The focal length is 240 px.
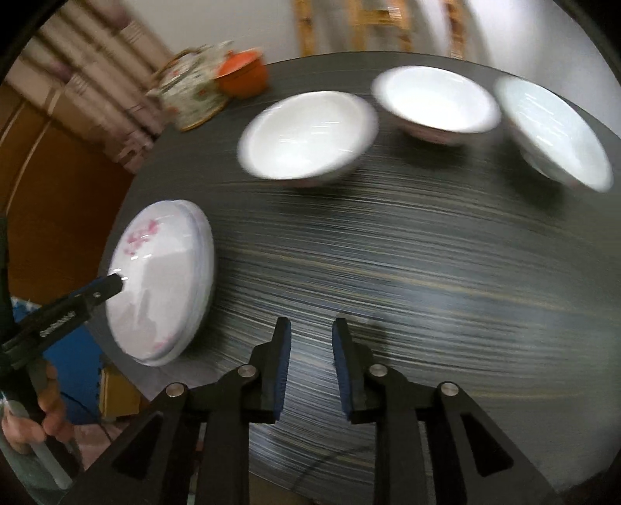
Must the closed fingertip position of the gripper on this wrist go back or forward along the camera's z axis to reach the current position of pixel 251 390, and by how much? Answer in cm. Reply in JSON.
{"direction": "back", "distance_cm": 6.1}

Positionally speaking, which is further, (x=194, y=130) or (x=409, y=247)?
(x=194, y=130)

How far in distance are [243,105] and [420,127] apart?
0.29 metres

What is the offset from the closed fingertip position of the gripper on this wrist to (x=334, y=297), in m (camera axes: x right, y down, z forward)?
(0.018, -0.010, 0.056)

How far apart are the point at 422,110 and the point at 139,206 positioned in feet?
1.41

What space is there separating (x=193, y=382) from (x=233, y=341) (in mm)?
70

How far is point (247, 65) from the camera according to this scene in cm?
24.3

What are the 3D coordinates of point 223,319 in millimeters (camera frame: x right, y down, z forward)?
(-80, 53, 209)

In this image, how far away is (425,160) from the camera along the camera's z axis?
195 mm

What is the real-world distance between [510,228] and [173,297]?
335mm

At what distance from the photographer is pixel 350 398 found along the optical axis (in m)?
0.07

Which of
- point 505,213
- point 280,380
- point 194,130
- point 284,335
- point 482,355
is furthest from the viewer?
point 194,130

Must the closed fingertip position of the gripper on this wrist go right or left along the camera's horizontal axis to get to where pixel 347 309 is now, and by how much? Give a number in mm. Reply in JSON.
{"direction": "right", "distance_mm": 28}

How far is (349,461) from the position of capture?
140mm

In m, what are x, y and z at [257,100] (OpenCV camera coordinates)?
(-0.082, -0.256, 0.307)

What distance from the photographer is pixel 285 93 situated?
29.2 cm

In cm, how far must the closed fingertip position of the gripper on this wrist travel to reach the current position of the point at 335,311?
5.6

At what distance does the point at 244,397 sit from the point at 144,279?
255 mm

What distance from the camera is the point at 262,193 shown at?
23.8cm

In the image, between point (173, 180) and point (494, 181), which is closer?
point (494, 181)

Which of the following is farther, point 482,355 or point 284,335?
point 482,355

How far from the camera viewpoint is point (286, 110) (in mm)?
201

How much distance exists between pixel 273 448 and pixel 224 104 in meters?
0.48

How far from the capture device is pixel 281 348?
88 mm

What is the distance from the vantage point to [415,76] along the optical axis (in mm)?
177

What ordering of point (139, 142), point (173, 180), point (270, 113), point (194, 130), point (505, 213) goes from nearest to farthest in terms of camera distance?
point (505, 213), point (270, 113), point (173, 180), point (194, 130), point (139, 142)

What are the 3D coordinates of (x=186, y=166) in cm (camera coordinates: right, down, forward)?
(-18.7, -14.7, 30.6)
